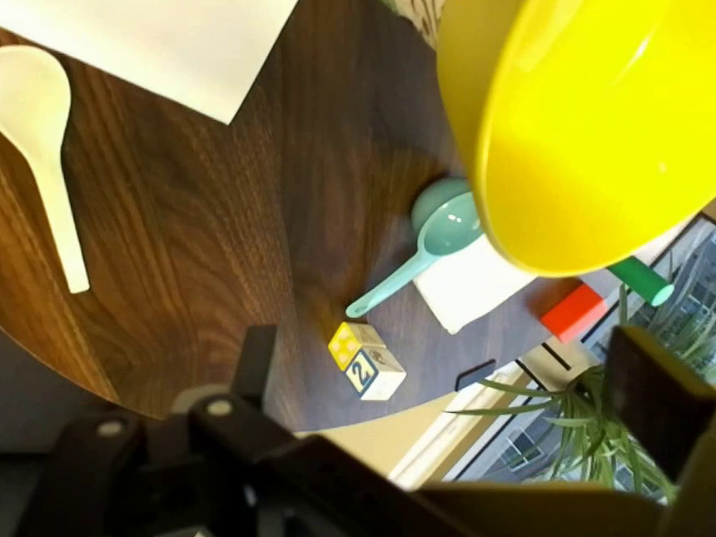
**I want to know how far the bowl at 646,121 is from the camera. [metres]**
That's 0.279 metres.

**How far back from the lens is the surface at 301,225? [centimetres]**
It's 40.6 centimetres away.

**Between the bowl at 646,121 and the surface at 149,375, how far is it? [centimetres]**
Best guess: 33.9 centimetres.

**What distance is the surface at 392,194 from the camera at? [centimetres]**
43.2 centimetres, roughly.

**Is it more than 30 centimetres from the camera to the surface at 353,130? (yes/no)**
Yes.

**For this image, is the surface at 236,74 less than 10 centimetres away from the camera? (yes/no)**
No.

